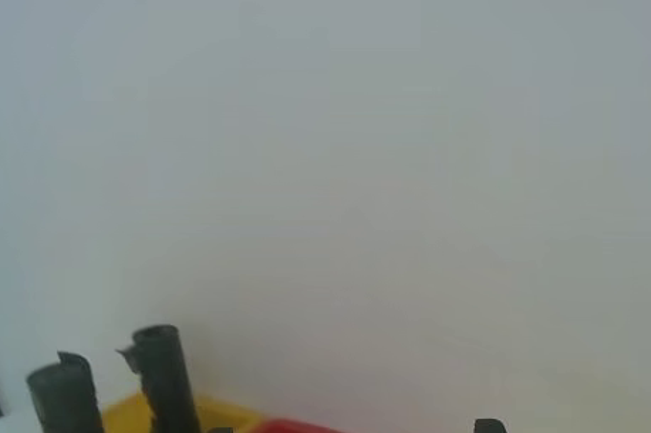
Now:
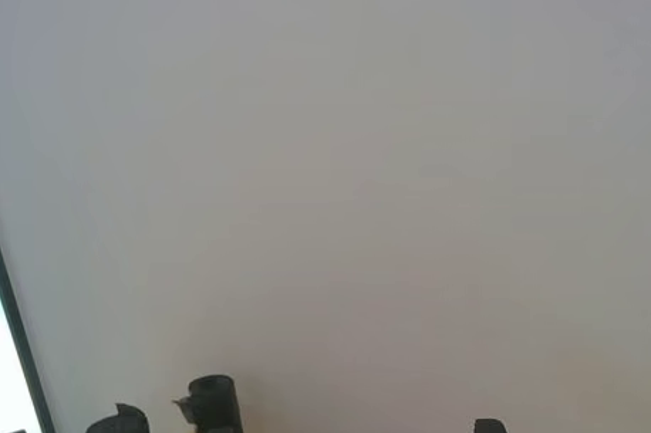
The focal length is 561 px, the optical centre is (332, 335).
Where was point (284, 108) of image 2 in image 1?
[220, 47]
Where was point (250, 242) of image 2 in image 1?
[190, 187]
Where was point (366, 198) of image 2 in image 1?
[302, 136]
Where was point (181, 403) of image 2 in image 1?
[125, 353]
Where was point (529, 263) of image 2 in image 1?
[457, 193]
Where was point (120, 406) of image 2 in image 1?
[62, 354]
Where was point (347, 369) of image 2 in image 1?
[289, 311]
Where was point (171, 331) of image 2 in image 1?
[114, 285]
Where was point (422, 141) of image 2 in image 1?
[355, 75]
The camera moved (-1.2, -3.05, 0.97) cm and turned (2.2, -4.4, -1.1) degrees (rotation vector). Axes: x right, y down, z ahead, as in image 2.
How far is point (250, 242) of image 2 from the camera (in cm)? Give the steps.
In image 1: (190, 187)
Lens distortion: small
Corrected for the turn = (190, 187) rotated by (-2.2, 4.4, 1.1) degrees = (239, 210)
Disparity in y = 210 - 242 = -32 px
Pixels from centre = 210 - 335 = -125 px
Depth = (focal length * move down - pixels from centre * move ahead) / disparity = (561 * (-3.05) - (-125) * 0.97) / (-32) = (-1711.05 - (-121.25)) / (-32) = -1589.8 / (-32) = 49.7 cm
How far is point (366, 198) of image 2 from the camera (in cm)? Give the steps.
In image 1: (302, 136)
Lens distortion: small
Corrected for the turn = (302, 136) rotated by (-2.2, 4.4, 1.1) degrees = (349, 160)
Disparity in y = 160 - 198 = -38 px
Pixels from centre = 160 - 335 = -175 px
Depth = (focal length * move down - pixels from centre * move ahead) / disparity = (561 * (-3.05) - (-175) * 0.97) / (-38) = (-1711.05 - (-169.75)) / (-38) = -1541.3 / (-38) = 40.6 cm
